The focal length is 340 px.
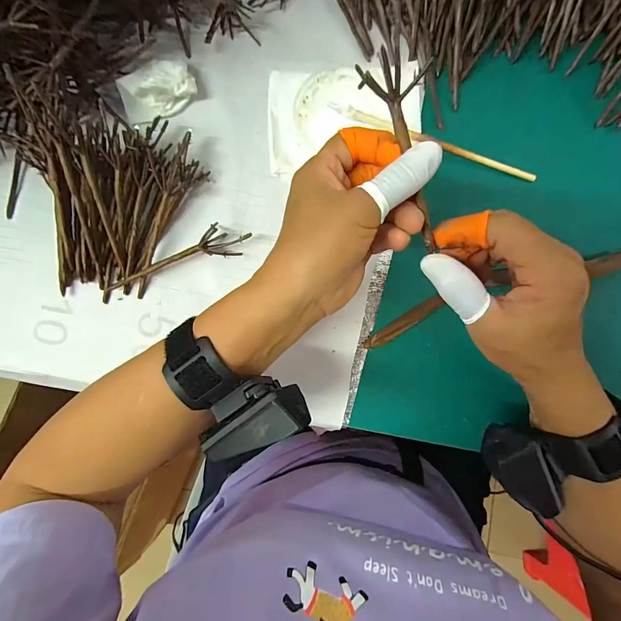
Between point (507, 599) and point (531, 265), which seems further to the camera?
point (507, 599)

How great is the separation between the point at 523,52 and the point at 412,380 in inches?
12.34

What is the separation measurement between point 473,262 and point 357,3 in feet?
0.907

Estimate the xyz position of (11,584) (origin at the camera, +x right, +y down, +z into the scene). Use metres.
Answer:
(-0.138, 0.126, 0.155)

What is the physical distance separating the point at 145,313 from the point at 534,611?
0.355 metres

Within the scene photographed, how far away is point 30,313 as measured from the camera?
31.4cm

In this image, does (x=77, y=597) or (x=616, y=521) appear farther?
(x=616, y=521)

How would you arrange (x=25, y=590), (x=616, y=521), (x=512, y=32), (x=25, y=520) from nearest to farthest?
(x=25, y=590) → (x=25, y=520) → (x=616, y=521) → (x=512, y=32)

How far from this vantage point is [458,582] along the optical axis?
210mm

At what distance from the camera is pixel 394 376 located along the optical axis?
29.4cm

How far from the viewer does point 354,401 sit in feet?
0.961

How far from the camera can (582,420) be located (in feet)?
0.690

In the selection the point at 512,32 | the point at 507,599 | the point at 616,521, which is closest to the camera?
the point at 507,599

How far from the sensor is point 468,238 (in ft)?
0.634

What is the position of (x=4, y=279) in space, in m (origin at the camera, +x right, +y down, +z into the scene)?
(-0.294, -0.030, 0.324)

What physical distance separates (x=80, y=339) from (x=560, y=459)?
1.313 ft

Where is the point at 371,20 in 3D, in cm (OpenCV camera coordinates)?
(5.9, -27.6, 32.1)

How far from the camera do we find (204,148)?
0.322 metres

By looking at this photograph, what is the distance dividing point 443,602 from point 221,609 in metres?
0.129

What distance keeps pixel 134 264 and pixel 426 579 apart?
1.080 feet

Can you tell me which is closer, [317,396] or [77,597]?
[77,597]

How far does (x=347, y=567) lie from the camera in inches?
8.09

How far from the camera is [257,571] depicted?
0.188 m
